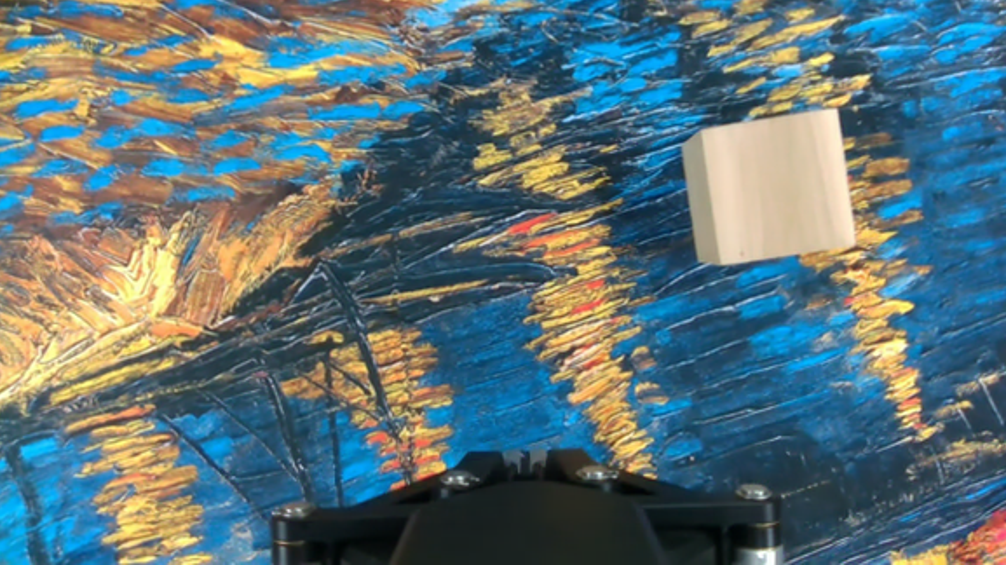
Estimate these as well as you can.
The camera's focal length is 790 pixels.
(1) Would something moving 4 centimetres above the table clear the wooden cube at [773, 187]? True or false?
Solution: false
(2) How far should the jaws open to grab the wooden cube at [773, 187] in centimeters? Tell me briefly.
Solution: To grasp the wooden cube at [773, 187], the gripper must open about 7 centimetres.
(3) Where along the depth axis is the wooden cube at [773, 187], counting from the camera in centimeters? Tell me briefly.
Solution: The wooden cube at [773, 187] lies at roughly 34 centimetres from the camera.
